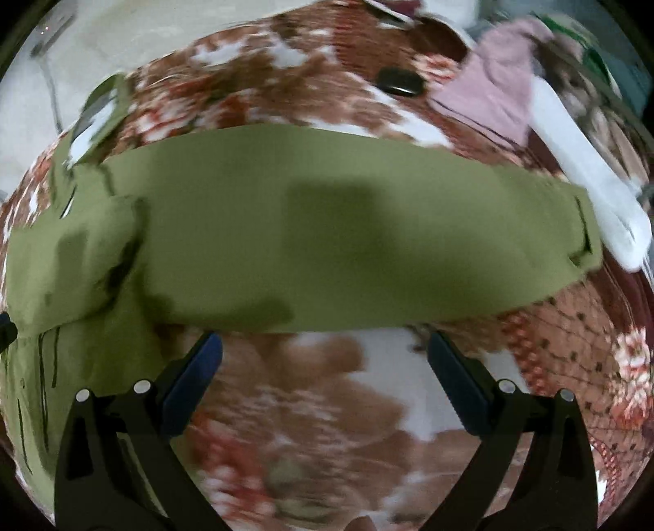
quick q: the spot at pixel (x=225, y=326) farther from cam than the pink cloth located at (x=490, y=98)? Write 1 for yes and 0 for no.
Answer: 0
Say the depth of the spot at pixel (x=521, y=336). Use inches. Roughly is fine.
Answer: Roughly 7 in.
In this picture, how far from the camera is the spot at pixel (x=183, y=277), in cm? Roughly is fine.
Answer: Roughly 22 cm.
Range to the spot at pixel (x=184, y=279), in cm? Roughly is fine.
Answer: Roughly 22 cm.
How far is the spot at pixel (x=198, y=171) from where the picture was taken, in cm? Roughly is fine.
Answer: Roughly 27 cm.
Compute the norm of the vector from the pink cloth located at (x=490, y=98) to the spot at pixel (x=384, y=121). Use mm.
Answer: Roughly 211 mm.
